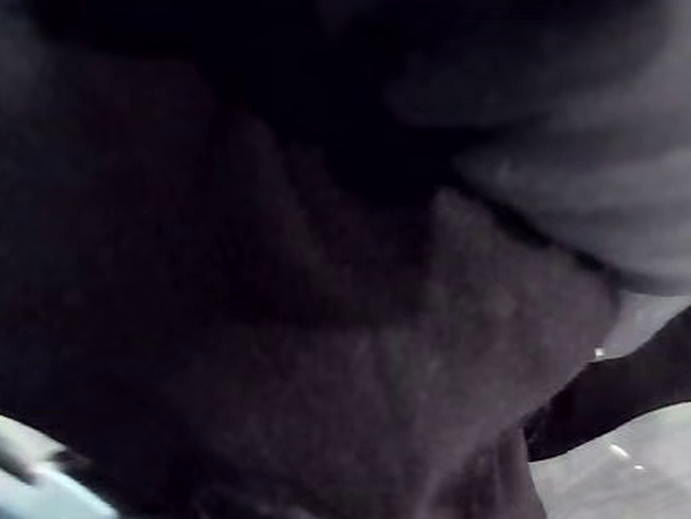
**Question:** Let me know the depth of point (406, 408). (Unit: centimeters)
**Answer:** 6.0 cm

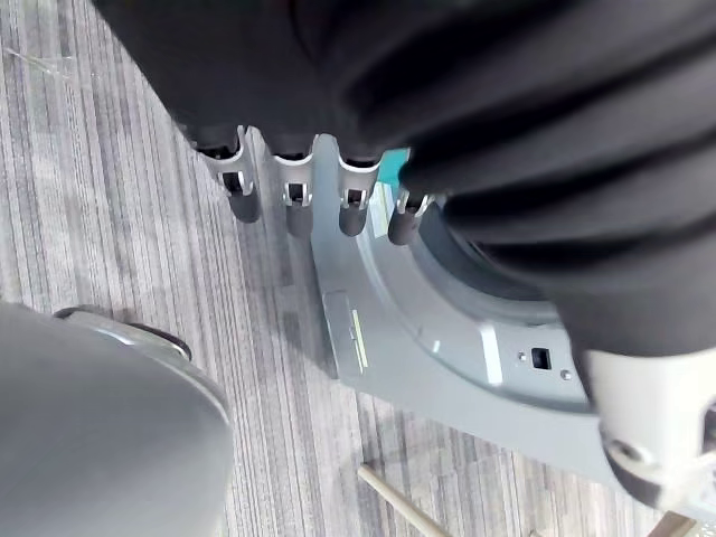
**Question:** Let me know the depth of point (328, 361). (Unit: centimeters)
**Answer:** 65.9 cm

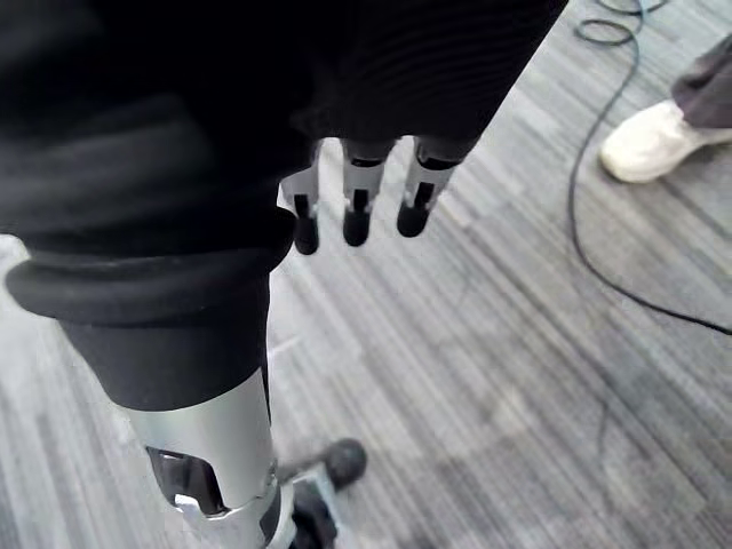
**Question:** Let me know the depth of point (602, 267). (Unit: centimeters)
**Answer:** 51.8 cm

